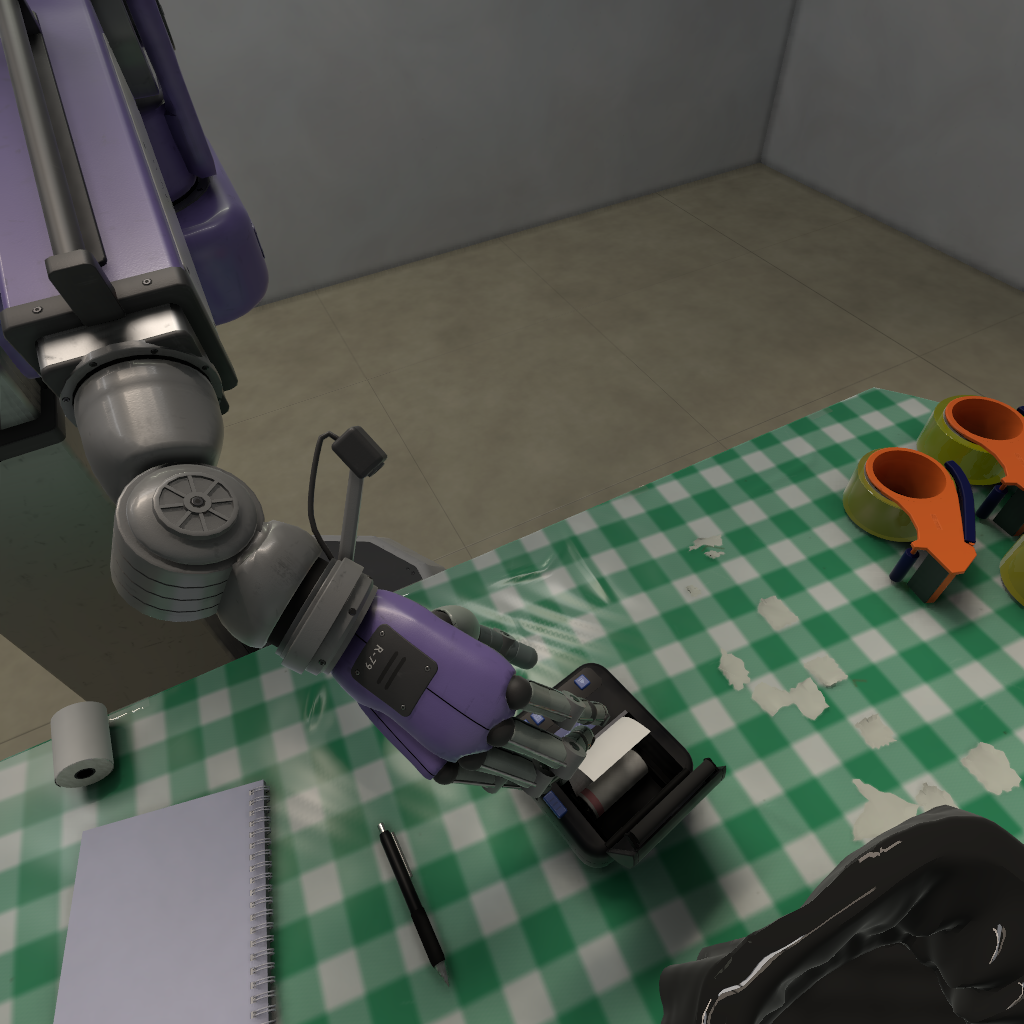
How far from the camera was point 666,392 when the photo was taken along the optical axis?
79.26 inches

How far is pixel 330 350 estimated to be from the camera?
2.251m

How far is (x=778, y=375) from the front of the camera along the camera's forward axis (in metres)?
2.041

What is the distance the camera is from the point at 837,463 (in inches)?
29.62

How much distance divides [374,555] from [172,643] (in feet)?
1.670

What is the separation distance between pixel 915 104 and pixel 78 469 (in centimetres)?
295.8

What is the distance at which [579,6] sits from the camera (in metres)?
2.272

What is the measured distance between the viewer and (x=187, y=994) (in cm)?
44.5

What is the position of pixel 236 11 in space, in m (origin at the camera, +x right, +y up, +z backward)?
(-0.797, 1.448, -1.865)

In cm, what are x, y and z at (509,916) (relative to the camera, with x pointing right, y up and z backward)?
(-0.2, -29.6, -47.2)

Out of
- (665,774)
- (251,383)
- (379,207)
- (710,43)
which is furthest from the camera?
(710,43)

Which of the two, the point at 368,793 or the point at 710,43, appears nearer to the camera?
the point at 368,793

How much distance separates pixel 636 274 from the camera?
8.143 feet

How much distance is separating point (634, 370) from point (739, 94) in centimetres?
163.7

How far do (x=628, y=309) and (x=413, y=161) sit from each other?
37.82 inches

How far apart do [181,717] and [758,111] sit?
3.363 metres

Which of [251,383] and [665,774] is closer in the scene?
[665,774]

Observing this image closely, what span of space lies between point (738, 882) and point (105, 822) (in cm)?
50.5

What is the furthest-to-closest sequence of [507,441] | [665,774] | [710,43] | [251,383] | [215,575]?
1. [710,43]
2. [251,383]
3. [507,441]
4. [665,774]
5. [215,575]

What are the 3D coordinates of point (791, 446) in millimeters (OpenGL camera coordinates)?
(336, 79, -775)

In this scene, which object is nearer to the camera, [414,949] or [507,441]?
[414,949]

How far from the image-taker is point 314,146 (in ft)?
7.177

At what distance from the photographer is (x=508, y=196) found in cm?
262.8
